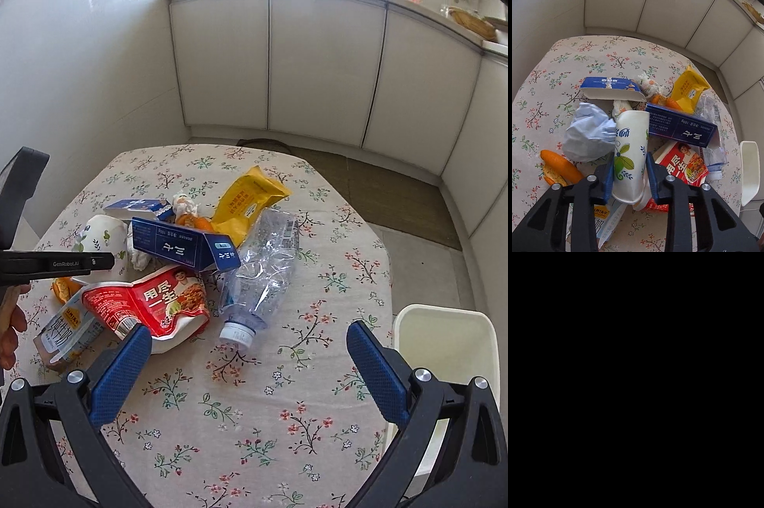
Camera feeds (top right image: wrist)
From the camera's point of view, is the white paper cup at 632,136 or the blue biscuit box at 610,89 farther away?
the blue biscuit box
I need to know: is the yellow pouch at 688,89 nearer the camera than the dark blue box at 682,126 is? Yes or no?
no
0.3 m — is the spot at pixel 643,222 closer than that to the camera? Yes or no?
yes
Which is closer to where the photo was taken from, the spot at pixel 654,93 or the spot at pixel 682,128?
the spot at pixel 682,128
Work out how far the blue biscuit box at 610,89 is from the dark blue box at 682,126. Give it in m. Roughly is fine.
0.11 m
